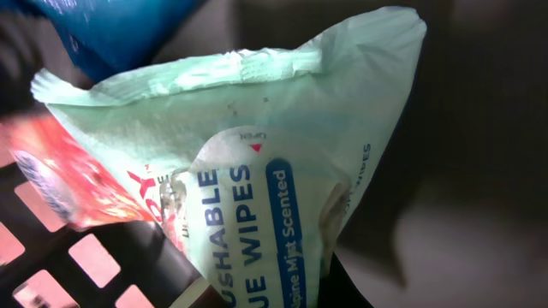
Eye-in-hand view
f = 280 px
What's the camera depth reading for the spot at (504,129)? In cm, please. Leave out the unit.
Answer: 8.5
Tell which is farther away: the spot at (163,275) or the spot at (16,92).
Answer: spot at (163,275)
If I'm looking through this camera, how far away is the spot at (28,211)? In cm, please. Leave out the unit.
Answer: 12.2
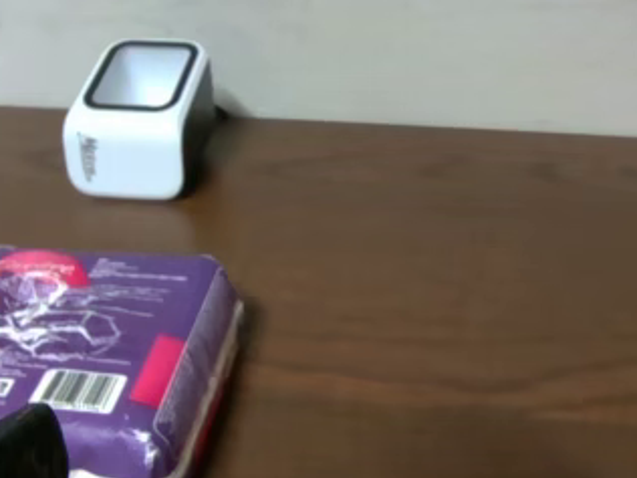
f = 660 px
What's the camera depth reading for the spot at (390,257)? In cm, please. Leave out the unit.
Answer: 41.9
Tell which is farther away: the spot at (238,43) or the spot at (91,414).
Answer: spot at (238,43)
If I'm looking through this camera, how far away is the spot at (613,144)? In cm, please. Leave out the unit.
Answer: 54.0
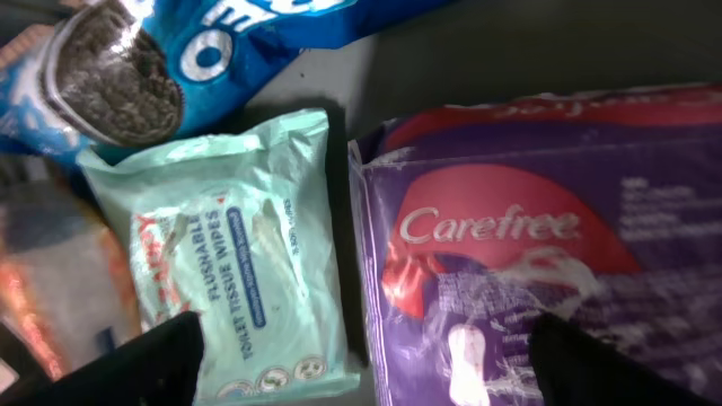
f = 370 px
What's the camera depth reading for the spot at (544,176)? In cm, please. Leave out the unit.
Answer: 8.3
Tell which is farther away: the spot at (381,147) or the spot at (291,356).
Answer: spot at (291,356)
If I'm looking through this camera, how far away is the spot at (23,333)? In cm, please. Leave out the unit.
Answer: 11.1
